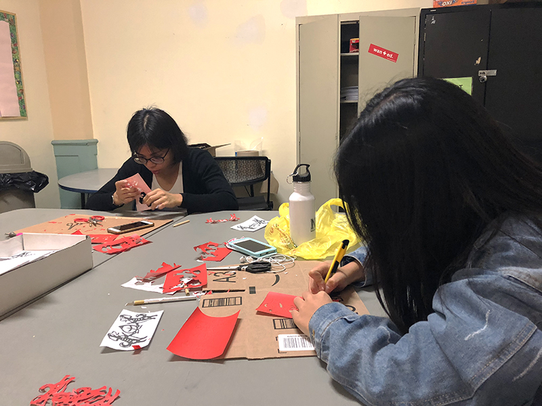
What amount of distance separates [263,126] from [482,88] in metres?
1.66

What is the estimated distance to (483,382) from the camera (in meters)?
0.39

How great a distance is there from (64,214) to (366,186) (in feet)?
4.66

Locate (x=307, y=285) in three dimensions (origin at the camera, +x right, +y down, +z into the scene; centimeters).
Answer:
(8, 19, 80)

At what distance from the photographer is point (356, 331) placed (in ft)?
1.70

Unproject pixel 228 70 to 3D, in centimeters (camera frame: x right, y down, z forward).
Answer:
(-37, -115, 309)

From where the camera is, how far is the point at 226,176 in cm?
253

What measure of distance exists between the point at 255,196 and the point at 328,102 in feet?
3.01

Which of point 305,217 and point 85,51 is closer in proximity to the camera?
point 305,217

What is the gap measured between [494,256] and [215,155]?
2753 millimetres

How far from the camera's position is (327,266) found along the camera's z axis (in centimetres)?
77

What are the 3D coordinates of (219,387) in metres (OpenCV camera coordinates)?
(-0.07, 0.26, 0.49)

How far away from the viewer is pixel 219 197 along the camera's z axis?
162cm

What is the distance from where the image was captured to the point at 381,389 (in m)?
0.44

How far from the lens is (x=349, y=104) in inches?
113

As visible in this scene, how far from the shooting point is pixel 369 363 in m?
0.46

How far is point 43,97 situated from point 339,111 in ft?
8.52

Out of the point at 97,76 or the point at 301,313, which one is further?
the point at 97,76

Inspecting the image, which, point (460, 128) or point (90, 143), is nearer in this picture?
point (460, 128)

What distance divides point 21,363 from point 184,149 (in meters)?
1.27

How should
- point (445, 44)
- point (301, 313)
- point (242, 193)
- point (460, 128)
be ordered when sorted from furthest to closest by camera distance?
point (242, 193)
point (445, 44)
point (301, 313)
point (460, 128)

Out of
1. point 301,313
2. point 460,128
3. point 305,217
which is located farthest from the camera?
point 305,217

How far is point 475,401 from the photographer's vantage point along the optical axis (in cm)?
39
